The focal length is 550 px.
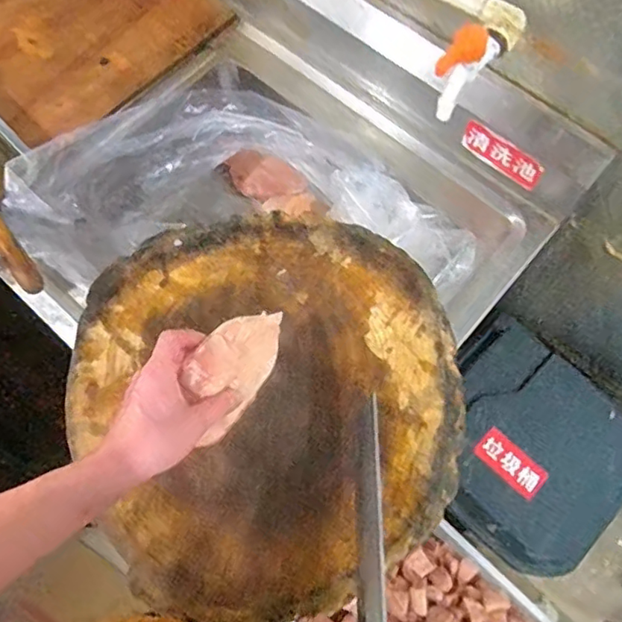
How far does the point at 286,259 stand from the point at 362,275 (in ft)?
0.297

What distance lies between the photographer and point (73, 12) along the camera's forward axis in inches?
33.53

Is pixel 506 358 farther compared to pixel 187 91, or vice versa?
pixel 506 358

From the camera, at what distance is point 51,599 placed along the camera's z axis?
1097 millimetres

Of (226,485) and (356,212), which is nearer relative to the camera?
(226,485)

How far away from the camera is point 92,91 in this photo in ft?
2.684

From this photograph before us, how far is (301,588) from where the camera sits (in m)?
0.523

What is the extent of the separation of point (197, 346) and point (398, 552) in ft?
0.930

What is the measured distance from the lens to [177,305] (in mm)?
627

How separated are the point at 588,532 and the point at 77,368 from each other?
85.4 centimetres

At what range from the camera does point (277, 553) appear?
1.762ft

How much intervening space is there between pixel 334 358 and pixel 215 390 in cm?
14.7

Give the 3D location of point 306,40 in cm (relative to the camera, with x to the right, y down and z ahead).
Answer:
(-0.7, -43.3, 88.1)

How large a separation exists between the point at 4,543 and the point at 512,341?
85.9 centimetres

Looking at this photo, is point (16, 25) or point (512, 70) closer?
point (512, 70)

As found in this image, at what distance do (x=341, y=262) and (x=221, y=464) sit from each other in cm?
25.9

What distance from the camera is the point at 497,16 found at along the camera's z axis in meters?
0.560

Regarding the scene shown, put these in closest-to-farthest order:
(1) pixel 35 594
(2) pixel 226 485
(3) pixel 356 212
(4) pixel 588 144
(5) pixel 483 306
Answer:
(2) pixel 226 485, (4) pixel 588 144, (5) pixel 483 306, (3) pixel 356 212, (1) pixel 35 594

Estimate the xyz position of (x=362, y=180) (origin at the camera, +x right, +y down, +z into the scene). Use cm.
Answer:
(7.2, -18.2, 76.8)

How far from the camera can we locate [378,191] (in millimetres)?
773

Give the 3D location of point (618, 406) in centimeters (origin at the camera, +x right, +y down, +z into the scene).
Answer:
(52.8, 16.4, 94.3)

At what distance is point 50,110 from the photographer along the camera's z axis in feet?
2.643

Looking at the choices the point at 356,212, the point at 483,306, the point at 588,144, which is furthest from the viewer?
the point at 356,212
